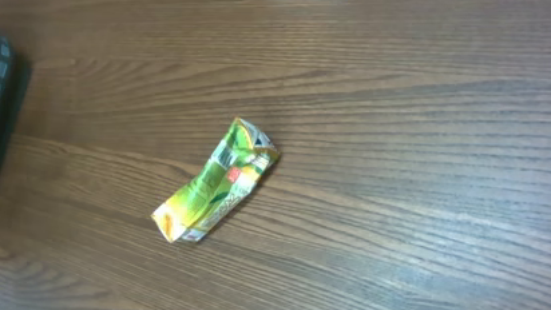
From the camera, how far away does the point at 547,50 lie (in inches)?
15.03

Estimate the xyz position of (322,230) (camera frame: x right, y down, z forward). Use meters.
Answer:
(0.043, 0.071, 0.407)

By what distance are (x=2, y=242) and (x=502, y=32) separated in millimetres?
640

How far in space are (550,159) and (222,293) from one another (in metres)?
0.307

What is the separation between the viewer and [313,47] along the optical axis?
18.30 inches

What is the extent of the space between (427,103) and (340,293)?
187 millimetres

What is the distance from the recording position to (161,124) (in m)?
0.513

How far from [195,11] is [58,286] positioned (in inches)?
15.05

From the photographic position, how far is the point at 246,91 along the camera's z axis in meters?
0.480

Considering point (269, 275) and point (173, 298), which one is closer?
point (269, 275)

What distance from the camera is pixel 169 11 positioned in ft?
1.831

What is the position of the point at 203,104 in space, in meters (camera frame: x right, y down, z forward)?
(-0.083, -0.057, 0.497)

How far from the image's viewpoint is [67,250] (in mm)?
516

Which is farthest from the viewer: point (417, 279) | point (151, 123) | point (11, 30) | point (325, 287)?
point (11, 30)

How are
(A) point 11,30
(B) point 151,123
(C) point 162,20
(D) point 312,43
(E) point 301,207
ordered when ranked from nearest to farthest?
1. (E) point 301,207
2. (D) point 312,43
3. (B) point 151,123
4. (C) point 162,20
5. (A) point 11,30

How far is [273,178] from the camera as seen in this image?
0.440 metres

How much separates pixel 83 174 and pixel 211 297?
24.5cm

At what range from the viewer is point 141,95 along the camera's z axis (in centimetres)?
53.8

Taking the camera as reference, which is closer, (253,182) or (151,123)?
(253,182)

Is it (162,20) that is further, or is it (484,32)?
(162,20)

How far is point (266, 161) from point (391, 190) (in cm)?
11.7

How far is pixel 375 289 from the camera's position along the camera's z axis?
37.7 centimetres

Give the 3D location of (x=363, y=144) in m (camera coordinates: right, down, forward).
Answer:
(0.081, -0.009, 0.416)
